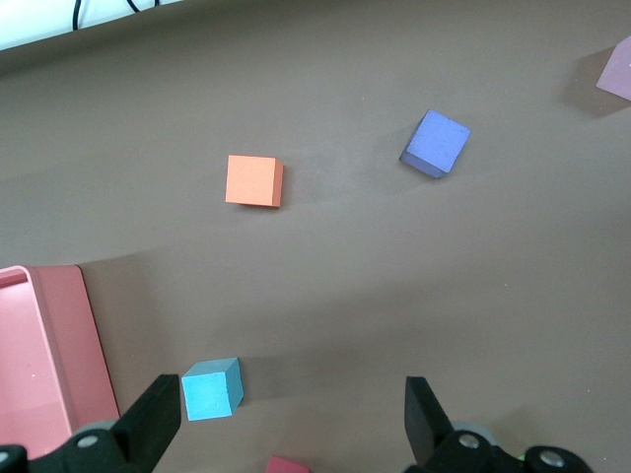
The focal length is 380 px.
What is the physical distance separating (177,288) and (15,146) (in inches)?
12.69

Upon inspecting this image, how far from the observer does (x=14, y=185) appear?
1.856 feet

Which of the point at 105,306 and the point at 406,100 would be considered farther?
the point at 105,306

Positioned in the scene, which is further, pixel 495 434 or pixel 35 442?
pixel 35 442

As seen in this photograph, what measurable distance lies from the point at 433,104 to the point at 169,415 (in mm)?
504

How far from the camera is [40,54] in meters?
0.554

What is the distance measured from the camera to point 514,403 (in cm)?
53.4

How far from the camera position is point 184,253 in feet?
1.820

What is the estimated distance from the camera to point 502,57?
20.20 inches

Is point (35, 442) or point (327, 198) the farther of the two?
point (35, 442)

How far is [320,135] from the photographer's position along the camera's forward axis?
0.534 meters

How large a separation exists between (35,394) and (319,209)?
20.14 inches

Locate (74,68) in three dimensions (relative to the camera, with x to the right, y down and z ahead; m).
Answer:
(-0.356, -0.251, 0.552)

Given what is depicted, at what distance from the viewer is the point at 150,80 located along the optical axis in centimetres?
54.5

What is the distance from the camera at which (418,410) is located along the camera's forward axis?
12.9 cm

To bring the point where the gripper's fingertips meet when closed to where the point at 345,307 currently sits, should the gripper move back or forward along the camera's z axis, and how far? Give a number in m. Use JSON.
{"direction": "forward", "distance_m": 0.379}

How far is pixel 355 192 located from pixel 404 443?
1.206 feet

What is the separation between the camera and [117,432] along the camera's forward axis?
0.114m

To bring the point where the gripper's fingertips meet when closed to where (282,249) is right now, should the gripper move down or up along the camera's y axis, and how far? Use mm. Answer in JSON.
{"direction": "up", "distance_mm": 49}

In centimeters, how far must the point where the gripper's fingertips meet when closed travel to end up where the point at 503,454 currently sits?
8.5

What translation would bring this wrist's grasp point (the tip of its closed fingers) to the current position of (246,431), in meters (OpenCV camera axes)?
(-0.096, 0.220, 0.398)

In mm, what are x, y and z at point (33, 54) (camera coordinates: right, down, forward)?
(-417, -272, 554)

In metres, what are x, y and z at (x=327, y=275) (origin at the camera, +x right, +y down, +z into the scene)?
(0.013, 0.049, 0.543)

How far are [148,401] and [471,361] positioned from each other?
50.5 centimetres

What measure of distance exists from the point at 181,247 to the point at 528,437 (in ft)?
1.849
